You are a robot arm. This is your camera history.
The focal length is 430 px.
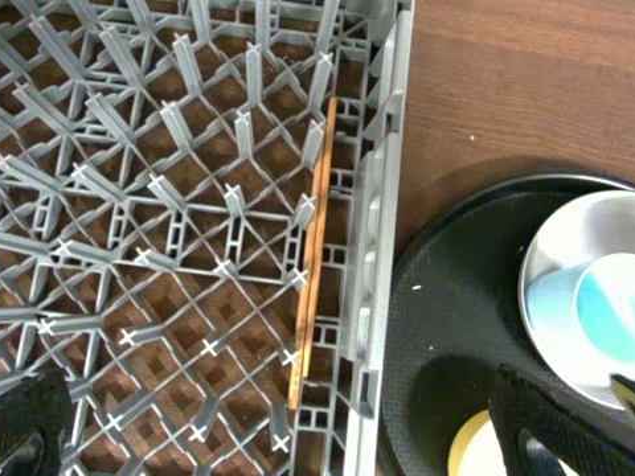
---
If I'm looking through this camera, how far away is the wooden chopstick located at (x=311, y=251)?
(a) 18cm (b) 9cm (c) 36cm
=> (c) 36cm
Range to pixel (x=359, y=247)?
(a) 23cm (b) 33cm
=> (b) 33cm
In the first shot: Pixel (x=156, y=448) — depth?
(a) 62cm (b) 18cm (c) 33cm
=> (c) 33cm
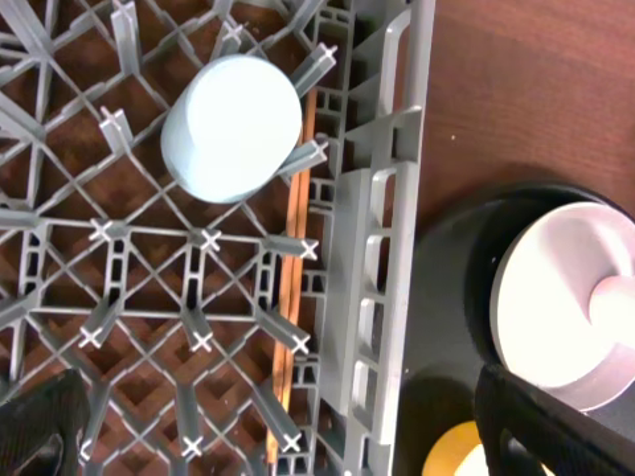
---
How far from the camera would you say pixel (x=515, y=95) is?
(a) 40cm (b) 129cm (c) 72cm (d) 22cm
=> (a) 40cm
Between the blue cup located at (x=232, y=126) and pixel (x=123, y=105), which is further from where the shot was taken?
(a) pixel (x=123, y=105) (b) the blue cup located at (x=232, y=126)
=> (a) pixel (x=123, y=105)
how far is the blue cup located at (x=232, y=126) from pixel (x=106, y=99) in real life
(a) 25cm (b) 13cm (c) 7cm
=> (b) 13cm
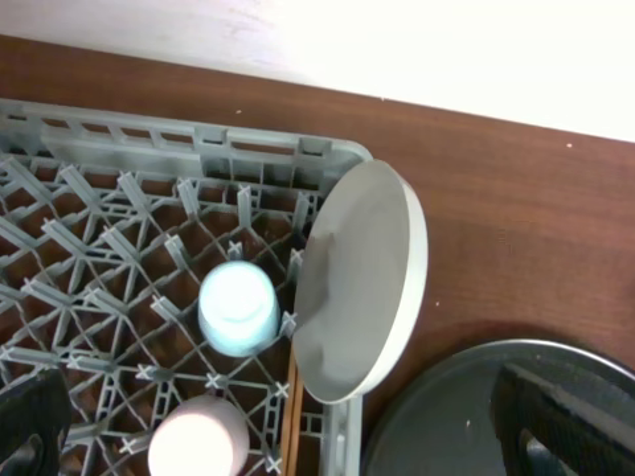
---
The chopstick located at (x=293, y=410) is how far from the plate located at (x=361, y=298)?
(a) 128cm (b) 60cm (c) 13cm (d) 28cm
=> (c) 13cm
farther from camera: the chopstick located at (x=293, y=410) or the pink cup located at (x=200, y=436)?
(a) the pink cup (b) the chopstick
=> (b) the chopstick
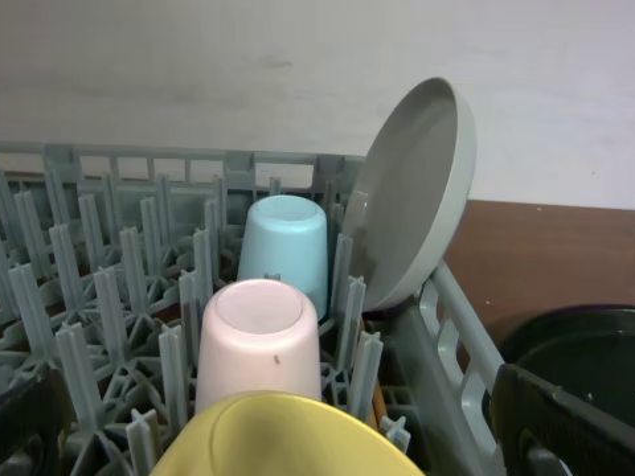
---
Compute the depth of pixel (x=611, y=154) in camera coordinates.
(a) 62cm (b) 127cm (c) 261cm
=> (a) 62cm
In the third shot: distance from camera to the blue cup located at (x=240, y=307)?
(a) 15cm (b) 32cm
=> (b) 32cm
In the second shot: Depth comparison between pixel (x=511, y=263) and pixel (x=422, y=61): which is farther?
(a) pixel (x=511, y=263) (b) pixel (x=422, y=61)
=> (a) pixel (x=511, y=263)
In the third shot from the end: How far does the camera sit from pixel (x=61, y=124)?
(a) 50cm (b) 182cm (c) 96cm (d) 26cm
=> (d) 26cm
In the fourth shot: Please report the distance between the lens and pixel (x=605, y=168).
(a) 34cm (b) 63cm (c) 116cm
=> (b) 63cm
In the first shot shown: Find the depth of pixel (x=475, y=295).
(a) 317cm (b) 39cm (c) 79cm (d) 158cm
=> (b) 39cm
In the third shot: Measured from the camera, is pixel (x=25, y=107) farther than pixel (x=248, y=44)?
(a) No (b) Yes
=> (a) No
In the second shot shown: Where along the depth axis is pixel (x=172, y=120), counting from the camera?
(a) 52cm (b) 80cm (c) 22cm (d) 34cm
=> (c) 22cm
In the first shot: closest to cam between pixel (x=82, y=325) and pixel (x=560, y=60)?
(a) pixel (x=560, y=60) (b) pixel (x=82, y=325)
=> (b) pixel (x=82, y=325)
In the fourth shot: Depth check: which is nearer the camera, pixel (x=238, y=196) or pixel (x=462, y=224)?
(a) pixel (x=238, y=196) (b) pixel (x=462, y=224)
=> (a) pixel (x=238, y=196)
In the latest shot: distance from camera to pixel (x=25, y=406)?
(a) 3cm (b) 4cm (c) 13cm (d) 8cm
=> (d) 8cm
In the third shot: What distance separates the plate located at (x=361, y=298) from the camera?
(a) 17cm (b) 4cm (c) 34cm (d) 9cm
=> (c) 34cm
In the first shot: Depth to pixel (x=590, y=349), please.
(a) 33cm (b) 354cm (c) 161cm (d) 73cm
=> (a) 33cm
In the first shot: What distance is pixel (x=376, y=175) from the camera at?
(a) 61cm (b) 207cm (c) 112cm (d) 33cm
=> (d) 33cm
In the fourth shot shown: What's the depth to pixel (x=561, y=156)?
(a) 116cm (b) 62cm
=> (b) 62cm
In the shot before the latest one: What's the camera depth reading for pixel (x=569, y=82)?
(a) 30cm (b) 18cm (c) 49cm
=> (c) 49cm
